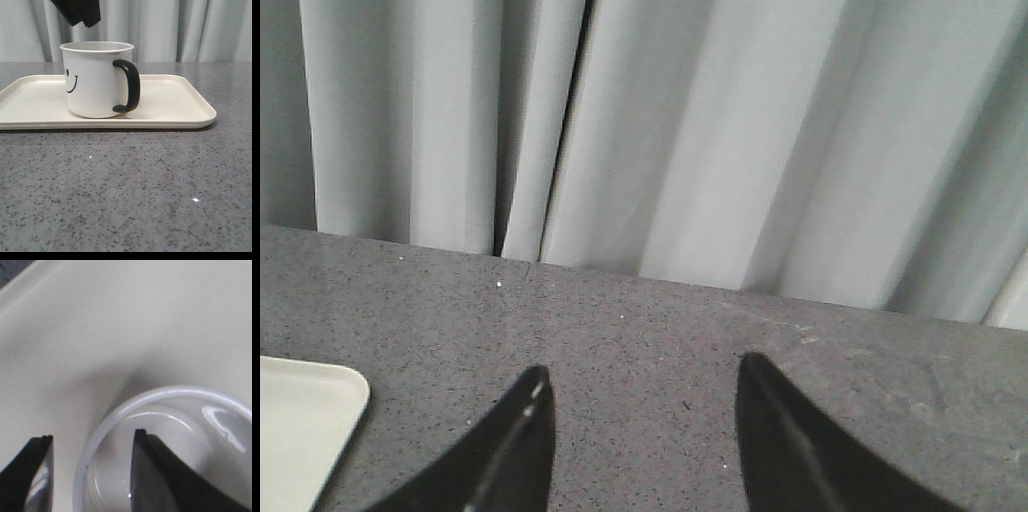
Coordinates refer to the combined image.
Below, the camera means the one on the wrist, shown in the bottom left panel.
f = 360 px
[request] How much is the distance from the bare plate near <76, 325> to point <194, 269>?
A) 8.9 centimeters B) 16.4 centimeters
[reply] A
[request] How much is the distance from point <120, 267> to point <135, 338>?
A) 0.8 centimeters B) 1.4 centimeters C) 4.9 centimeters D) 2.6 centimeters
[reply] C
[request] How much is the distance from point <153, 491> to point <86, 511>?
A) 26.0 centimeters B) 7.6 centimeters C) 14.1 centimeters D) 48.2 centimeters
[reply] B
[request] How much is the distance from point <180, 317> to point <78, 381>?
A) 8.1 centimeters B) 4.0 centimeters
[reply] A
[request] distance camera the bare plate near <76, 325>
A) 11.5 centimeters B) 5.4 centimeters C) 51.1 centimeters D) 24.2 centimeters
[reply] D
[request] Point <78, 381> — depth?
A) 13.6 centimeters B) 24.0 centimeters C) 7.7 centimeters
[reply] B
